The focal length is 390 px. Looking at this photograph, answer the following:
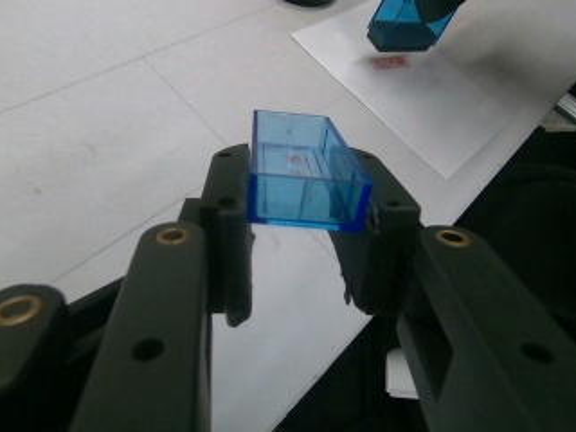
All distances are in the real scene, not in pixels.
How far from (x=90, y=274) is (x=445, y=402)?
150 millimetres

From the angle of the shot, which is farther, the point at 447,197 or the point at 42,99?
the point at 447,197

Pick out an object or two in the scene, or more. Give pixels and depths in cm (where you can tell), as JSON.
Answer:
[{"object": "small red imprint", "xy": [387, 62], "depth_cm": 29.9}, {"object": "clear blue plastic rectangular cap", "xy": [306, 175]}]

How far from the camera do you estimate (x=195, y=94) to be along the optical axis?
23.1 cm

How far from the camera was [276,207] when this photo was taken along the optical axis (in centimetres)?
9.1

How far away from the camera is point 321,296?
19.6cm

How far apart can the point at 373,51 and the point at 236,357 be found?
244 millimetres

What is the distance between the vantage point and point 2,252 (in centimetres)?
15.9

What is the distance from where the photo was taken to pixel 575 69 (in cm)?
37.7

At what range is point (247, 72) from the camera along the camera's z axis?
25.1cm

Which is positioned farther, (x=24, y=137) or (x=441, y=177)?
(x=441, y=177)

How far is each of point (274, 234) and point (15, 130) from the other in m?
0.140

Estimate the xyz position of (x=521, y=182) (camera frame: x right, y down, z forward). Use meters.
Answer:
(0.162, -0.023, 0.282)

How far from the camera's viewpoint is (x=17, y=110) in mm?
191

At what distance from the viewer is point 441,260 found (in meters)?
0.075

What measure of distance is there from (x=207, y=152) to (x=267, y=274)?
0.249ft

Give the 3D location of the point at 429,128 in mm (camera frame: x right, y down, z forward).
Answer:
(98, -61, 278)

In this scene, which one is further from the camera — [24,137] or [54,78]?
[54,78]
